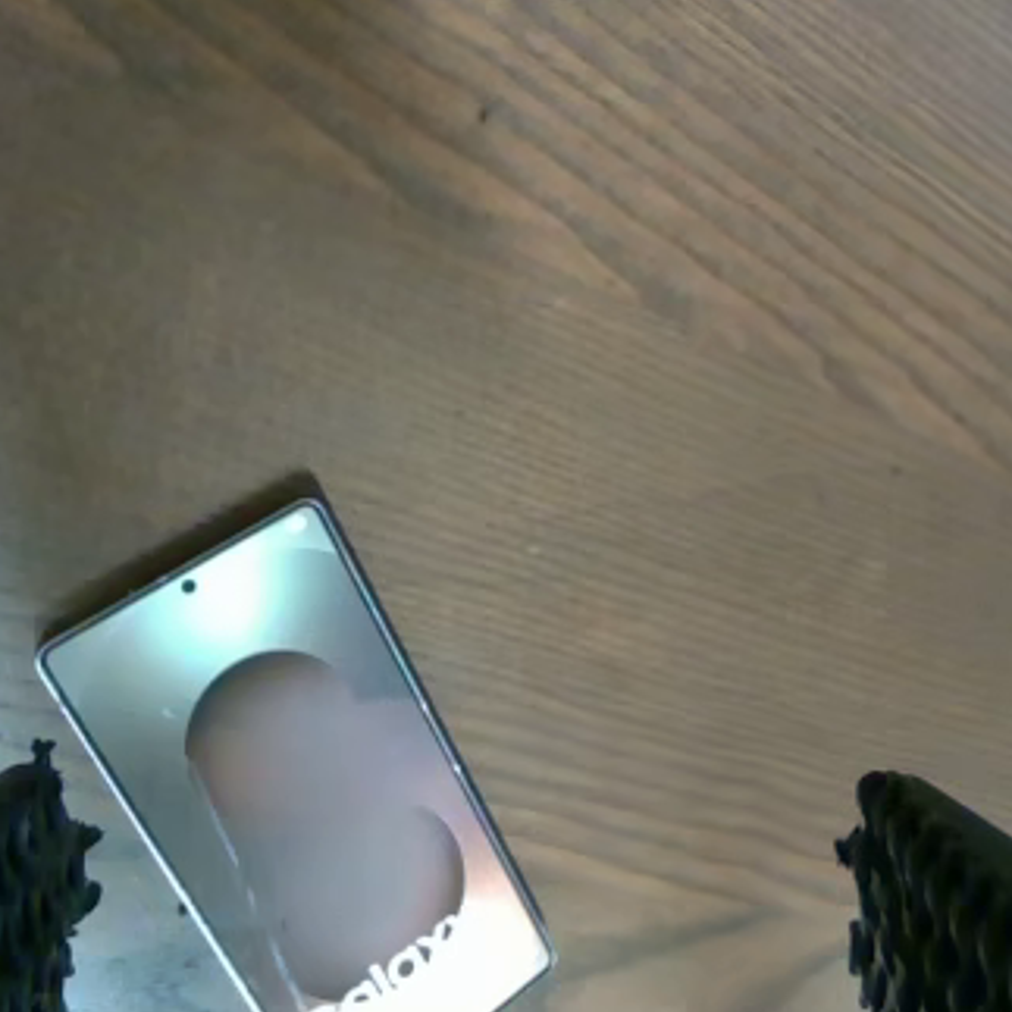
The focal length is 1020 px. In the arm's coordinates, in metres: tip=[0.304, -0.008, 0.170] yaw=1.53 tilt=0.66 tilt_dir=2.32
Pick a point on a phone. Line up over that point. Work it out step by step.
Phone: pixel (239, 690)
Where the gripper would land: (145, 599)
Gap right in the image ≈ 0.024 m
Gap up in the image ≈ -0.026 m
Image right, in the arm's axes = (cos(yaw), sin(yaw)) = (cos(1.53), sin(1.53)) = (0.041, 0.999)
Image up, in the arm's axes = (-sin(yaw), cos(yaw)) = (-0.999, 0.041)
Move = gap right · image right + gap up · image up = 0.024 · (0.041, 0.999) + (-0.026) · (-0.999, 0.041) = (0.027, 0.023) m
New position = tip + move = (0.304, -0.008) + (0.027, 0.023) = (0.331, 0.015) m
Distance to move = √(0.027² + 0.023²) = 0.035 m
Lined up already (within 0.02 m)? 0.035 ≥ 0.02, so no
